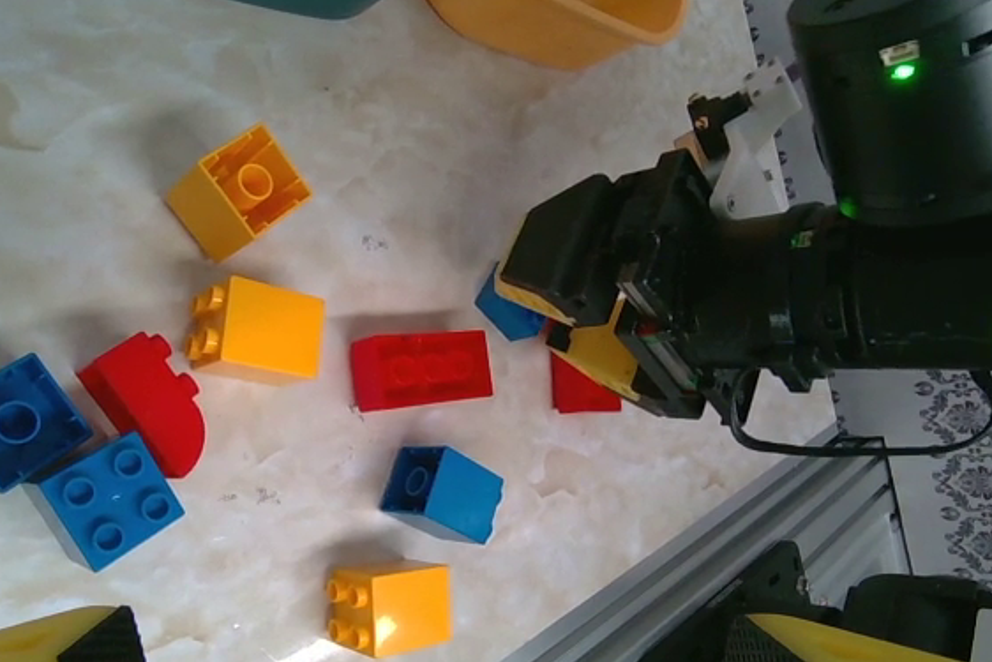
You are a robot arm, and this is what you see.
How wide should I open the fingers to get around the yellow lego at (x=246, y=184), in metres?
about 0.031 m
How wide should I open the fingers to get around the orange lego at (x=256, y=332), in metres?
about 0.049 m
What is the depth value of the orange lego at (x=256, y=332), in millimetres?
about 251 mm
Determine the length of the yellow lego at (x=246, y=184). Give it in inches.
about 1.8 in
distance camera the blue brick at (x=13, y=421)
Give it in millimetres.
about 212 mm
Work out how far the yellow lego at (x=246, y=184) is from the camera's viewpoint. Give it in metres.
about 0.253 m
